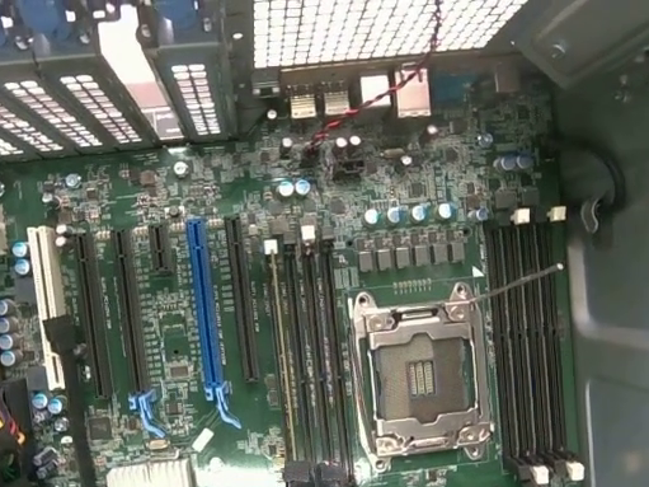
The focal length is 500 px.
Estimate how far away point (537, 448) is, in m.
0.287
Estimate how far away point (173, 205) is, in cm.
27.6
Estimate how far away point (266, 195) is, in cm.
27.7
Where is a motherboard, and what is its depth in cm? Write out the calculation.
Position in the image: (291, 310)
Opposite edges: (2, 351), (568, 312)
Apparent span = √((568 − 2)² + (351 − 312)²) = 567 px
True span ≈ 31.9 cm
Distance from the camera = focal length × true span ÷ apparent span = 500 × 31.9 ÷ 567 = 28.1 cm
